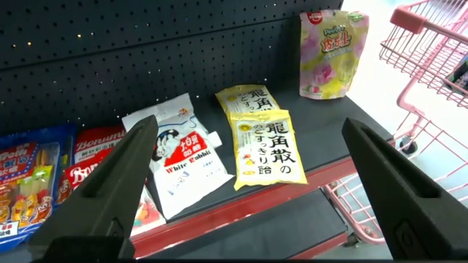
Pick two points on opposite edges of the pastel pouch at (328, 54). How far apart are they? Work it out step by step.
Actual span ≈ 15.2 cm
Edges: (300, 54), (361, 54)
Apparent span = 361 − 300 = 61 px
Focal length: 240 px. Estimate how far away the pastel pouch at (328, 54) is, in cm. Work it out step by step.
Depth = focal length × actual span ÷ apparent span = 240 × 15.2 ÷ 61 = 59.8 cm
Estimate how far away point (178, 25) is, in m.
0.472
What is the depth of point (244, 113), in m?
0.551
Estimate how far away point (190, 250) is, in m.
0.735
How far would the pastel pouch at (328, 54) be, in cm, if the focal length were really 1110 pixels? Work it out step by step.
Depth = focal length × actual span ÷ apparent span = 1110 × 15.2 ÷ 61 = 276.6 cm
